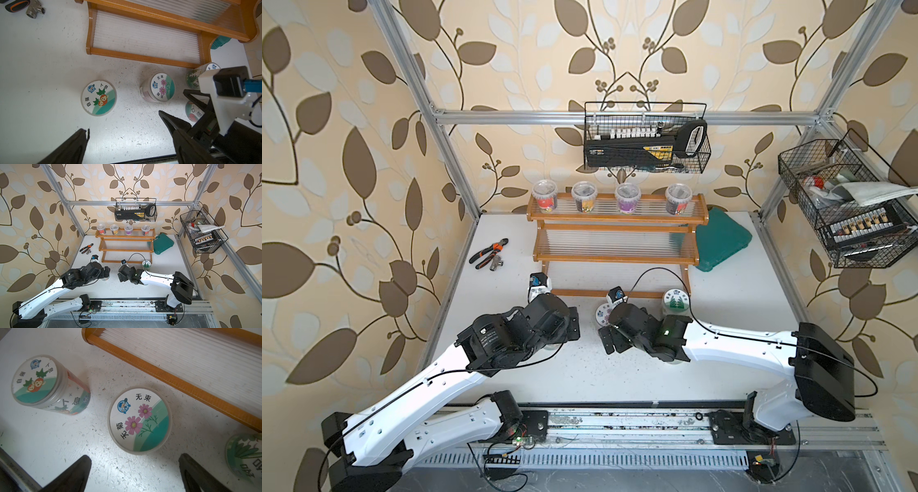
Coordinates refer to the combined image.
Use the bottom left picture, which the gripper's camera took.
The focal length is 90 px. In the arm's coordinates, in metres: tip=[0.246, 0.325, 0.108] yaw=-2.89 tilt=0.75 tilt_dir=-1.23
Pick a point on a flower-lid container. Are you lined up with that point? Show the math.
Flower-lid container: pixel (139, 419)
Where the gripper would land if lowered straight down: (134, 457)
Gap right in the picture ≈ 0.007 m
Gap up in the picture ≈ 0.043 m
Picture right, in the arm's axes = (cos(yaw), sin(yaw)) = (cos(-2.89), sin(-2.89)) = (-0.969, -0.249)
Picture up, in the arm's axes = (-sin(yaw), cos(yaw)) = (0.249, -0.969)
Move = gap right · picture right + gap up · picture up = 0.007 · (-0.969, -0.249) + 0.043 · (0.249, -0.969) = (0.004, -0.043) m
Goal = tip + move = (0.246, 0.325) + (0.004, -0.043) = (0.250, 0.282) m
Length of the move = √(0.004² + (-0.043)²) = 0.043 m
Lined up (within 0.02 m)? 0.043 ≥ 0.02, so no
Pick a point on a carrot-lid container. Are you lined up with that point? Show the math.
Carrot-lid container: pixel (38, 383)
Where the gripper would land if lowered straight down: (134, 457)
Gap right in the picture ≈ -0.149 m
Gap up in the picture ≈ 0.095 m
Picture right, in the arm's axes = (cos(yaw), sin(yaw)) = (cos(-2.89), sin(-2.89)) = (-0.969, -0.249)
Picture up, in the arm's axes = (-sin(yaw), cos(yaw)) = (0.249, -0.969)
Move = gap right · picture right + gap up · picture up = -0.149 · (-0.969, -0.249) + 0.095 · (0.249, -0.969) = (0.168, -0.055) m
Goal = tip + move = (0.246, 0.325) + (0.168, -0.055) = (0.414, 0.270) m
Length of the move = √(0.168² + (-0.055)²) = 0.177 m
Lined up (within 0.02 m)? 0.177 ≥ 0.02, so no
